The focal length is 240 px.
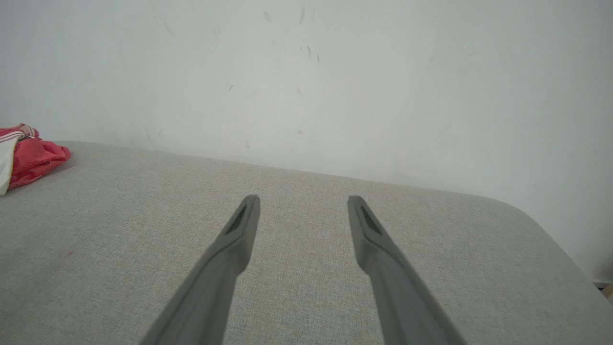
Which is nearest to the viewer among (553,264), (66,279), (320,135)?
(66,279)

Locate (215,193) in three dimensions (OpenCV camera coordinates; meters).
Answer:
(-0.138, 0.034, 0.368)

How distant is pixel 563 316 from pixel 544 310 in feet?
0.07

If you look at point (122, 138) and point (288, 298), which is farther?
point (122, 138)

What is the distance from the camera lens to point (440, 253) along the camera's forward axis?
305mm

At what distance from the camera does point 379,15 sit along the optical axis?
39.7 centimetres

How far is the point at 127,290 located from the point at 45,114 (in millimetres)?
716

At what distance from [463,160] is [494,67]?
192mm

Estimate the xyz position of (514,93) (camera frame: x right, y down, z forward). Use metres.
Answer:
(0.392, -0.146, 0.430)

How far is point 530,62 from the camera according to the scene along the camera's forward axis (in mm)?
401

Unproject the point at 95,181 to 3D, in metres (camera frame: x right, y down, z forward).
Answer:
(-0.334, 0.016, 0.369)

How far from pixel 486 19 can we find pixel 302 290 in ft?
1.64

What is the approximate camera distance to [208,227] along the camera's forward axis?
0.30m

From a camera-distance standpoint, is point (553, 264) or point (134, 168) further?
point (134, 168)

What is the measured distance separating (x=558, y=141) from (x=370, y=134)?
38.1 cm

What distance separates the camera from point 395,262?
0.246 feet

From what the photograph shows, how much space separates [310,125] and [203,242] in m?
0.33

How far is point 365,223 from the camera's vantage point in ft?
0.30

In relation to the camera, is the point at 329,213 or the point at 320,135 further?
the point at 320,135

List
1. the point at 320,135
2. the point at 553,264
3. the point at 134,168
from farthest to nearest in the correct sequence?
1. the point at 320,135
2. the point at 134,168
3. the point at 553,264

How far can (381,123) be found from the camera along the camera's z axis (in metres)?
0.50

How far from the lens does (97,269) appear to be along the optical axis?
0.784 ft

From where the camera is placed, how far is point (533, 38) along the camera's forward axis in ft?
1.25
